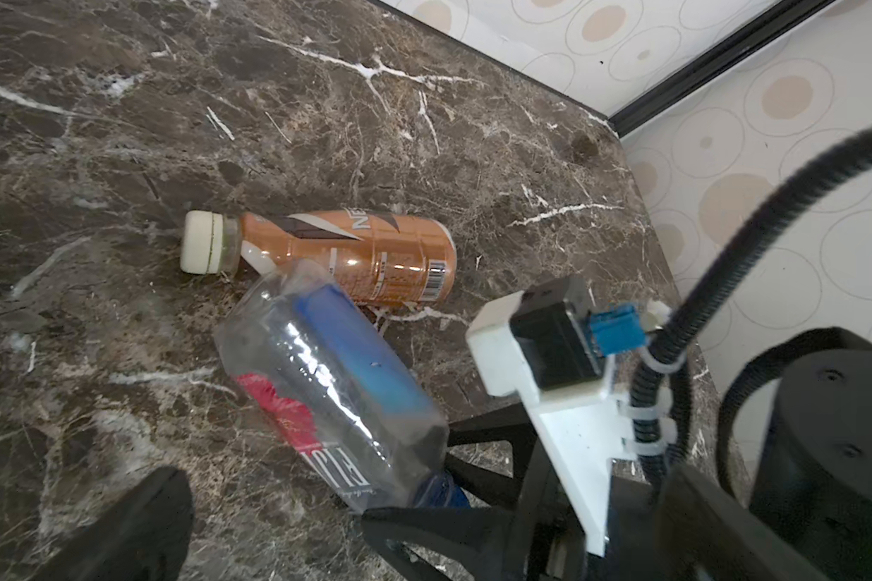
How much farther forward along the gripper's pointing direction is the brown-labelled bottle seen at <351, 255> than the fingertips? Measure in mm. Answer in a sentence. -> Depth-wise, along the approach, the brown-labelled bottle seen at <351, 255> lies in front of the fingers by 180 millimetres.
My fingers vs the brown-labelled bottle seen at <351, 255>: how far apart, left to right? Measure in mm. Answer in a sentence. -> The sideways correction needed to align the end effector with the brown-labelled bottle seen at <351, 255> is 38 millimetres to the left.
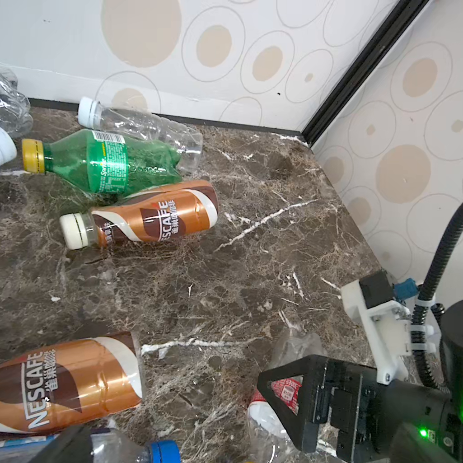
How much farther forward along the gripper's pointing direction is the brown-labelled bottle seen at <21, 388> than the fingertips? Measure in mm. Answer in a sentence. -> Depth-wise, along the approach, the brown-labelled bottle seen at <21, 388> lies in front of the fingers by 86 millimetres.
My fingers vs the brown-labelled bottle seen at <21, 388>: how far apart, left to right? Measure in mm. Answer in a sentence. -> The sideways correction needed to align the end effector with the brown-labelled bottle seen at <21, 388> is 142 millimetres to the left.
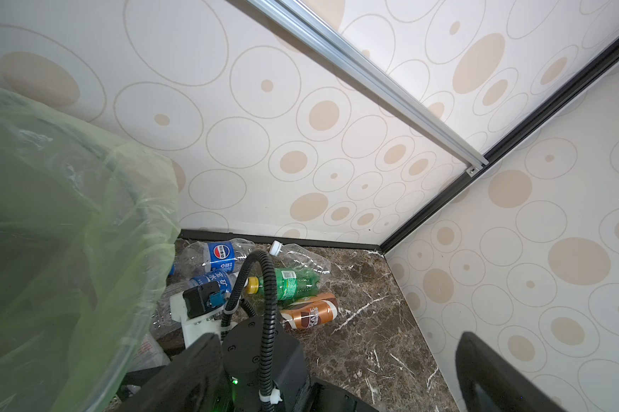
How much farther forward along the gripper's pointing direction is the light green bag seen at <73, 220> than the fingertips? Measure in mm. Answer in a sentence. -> Depth-wise, along the approach, the light green bag seen at <73, 220> lies in front of the fingers by 99 millimetres.
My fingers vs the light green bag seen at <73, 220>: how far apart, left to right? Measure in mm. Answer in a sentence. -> The sideways correction needed to align the end effector with the light green bag seen at <73, 220> is 198 millimetres to the left.
